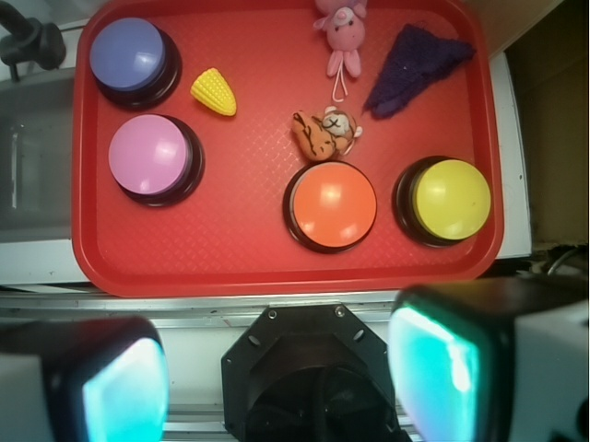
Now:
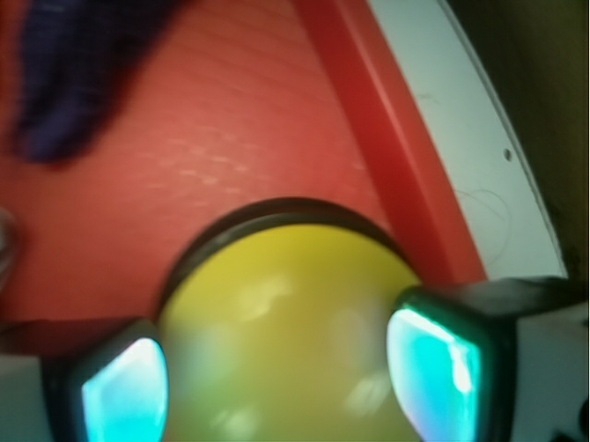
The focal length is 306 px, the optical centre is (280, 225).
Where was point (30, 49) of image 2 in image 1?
[391, 79]
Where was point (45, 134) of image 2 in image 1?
[384, 109]
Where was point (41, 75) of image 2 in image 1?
[394, 90]
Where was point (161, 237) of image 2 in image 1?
[403, 157]
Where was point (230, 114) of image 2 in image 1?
[437, 126]
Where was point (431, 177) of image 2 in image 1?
[495, 169]
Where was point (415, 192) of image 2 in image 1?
[489, 172]
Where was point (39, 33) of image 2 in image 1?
[396, 75]
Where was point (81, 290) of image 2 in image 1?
[371, 163]
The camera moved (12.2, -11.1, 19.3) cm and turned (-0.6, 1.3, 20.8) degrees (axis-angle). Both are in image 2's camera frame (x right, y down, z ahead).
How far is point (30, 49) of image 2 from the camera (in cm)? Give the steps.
Match in image 1: (391, 79)
Lens distortion: too large to triangulate
Depth by eye ≈ 8.7 cm
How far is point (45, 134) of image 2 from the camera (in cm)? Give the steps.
Match in image 1: (384, 109)
Lens distortion: too large to triangulate
Depth by eye ≈ 9.2 cm
